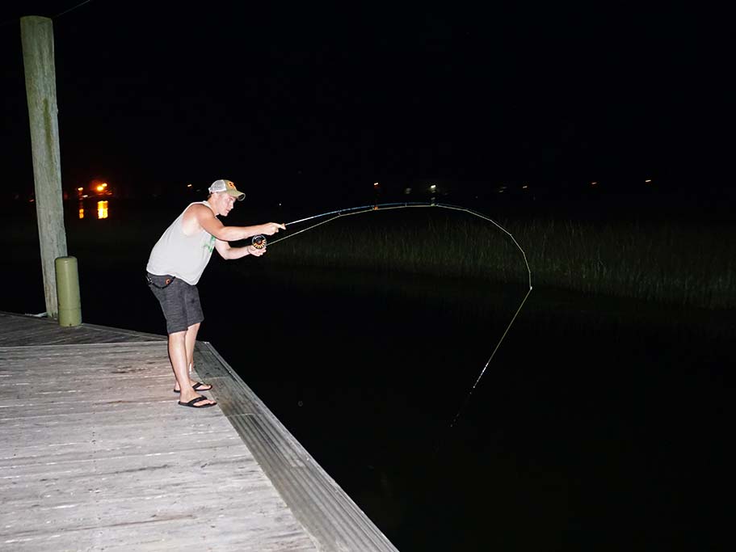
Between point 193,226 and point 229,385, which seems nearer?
point 193,226

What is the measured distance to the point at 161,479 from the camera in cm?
335

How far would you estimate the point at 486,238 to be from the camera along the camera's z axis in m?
14.5

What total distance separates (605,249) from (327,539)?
11.2m

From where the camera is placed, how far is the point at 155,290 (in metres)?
4.37

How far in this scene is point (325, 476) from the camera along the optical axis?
11.6 ft

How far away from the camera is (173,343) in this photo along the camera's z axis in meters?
4.33

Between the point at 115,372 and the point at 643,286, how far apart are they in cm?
981

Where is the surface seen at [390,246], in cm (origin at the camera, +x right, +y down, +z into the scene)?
(57, -73, 1591)

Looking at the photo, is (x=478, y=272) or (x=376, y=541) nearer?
(x=376, y=541)

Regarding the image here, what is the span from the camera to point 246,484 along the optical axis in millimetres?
3314

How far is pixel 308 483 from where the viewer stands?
3370 millimetres

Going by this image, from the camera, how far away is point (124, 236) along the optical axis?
2328 cm

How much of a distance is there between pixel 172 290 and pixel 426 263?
11150 millimetres

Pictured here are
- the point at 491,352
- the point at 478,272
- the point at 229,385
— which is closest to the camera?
the point at 229,385

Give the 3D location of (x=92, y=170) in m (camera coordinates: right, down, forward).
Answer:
(-22.62, -8.69, 51.79)

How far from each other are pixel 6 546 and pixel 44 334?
4344 millimetres

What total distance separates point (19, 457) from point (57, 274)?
363 centimetres

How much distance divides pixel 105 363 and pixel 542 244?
10.1 m

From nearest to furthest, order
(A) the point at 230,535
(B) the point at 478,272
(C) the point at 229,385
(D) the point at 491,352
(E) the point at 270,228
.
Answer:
(A) the point at 230,535, (E) the point at 270,228, (C) the point at 229,385, (D) the point at 491,352, (B) the point at 478,272

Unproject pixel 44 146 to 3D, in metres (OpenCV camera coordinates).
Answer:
(-3.52, -1.41, 6.87)

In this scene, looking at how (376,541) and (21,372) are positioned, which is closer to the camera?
(376,541)

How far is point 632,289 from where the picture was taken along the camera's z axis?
12.0 meters
